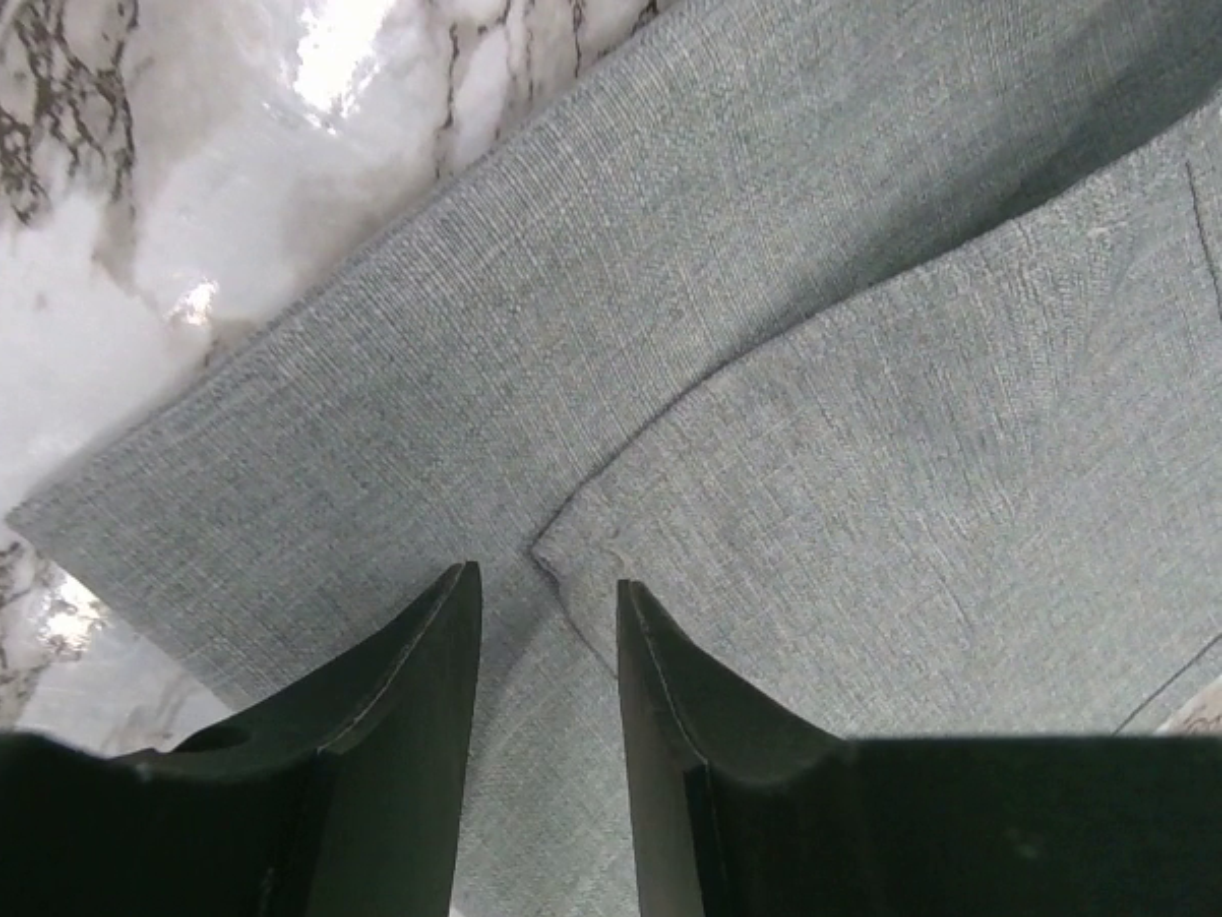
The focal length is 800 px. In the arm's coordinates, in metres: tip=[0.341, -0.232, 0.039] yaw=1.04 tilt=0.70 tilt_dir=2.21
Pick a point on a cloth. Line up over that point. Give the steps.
Cloth: pixel (767, 157)
Going straight down, the gripper lands at: (519, 568)
Offset right in the image ≈ 0.049 m
Offset up in the image ≈ 0.081 m
Image right, in the arm's axes = (cos(yaw), sin(yaw)) = (cos(1.04), sin(1.04)) = (0.506, 0.862)
Image up, in the arm's axes = (-sin(yaw), cos(yaw)) = (-0.862, 0.506)
Move = offset right × image right + offset up × image up = 0.049 × (0.506, 0.862) + 0.081 × (-0.862, 0.506) = (-0.045, 0.083) m
Target = tip + move = (0.341, -0.232) + (-0.045, 0.083) = (0.296, -0.149) m
Length of the move = √((-0.045)² + 0.083²) = 0.094 m
Lined up before the move (within 0.02 m)? 0.094 ≥ 0.02, so no
